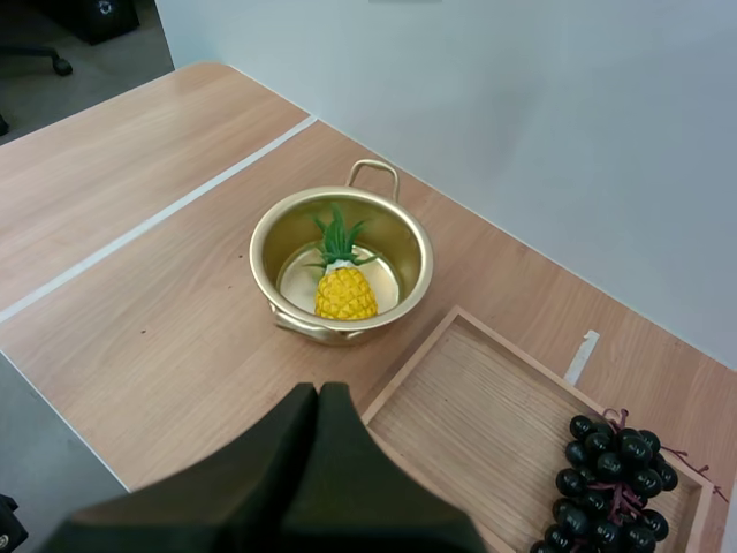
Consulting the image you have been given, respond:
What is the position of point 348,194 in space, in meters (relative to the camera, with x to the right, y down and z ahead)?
(-0.024, -0.086, 0.448)

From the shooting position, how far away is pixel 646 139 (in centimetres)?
37.8

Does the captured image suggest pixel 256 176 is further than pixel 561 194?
Yes

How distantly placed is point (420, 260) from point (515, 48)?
208 millimetres

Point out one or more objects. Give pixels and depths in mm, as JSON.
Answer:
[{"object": "wooden tray", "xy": [484, 427], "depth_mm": 391}, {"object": "small pineapple", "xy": [342, 282], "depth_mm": 404}]

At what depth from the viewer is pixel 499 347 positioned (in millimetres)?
430

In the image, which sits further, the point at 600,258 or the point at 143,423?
the point at 600,258

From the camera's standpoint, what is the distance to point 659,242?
428 millimetres

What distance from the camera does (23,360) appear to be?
1.269ft

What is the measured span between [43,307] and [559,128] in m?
0.514

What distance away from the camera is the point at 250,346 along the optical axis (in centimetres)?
42.0

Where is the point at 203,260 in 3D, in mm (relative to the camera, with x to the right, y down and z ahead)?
(-177, -20, 469)

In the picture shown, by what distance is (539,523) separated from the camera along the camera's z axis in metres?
0.351

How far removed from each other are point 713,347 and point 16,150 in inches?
32.01

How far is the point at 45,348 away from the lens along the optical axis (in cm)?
39.5

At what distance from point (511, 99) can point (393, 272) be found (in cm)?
20.7

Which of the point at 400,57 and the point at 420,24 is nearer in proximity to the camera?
the point at 420,24

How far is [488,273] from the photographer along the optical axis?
0.502m
